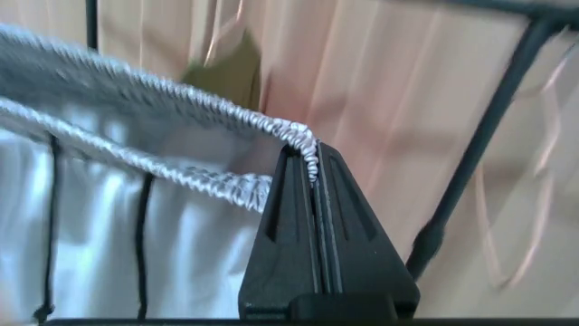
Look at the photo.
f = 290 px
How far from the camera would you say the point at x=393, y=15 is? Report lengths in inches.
Approximately 22 inches.
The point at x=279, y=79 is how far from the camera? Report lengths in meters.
Maybe 0.68 meters.
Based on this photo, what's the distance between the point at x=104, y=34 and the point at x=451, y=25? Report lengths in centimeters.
My estimate is 82 centimeters.
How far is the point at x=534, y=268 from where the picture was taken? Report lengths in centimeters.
About 66 centimeters from the camera.
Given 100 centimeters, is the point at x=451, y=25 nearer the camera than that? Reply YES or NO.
YES
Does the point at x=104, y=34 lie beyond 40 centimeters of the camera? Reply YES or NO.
YES
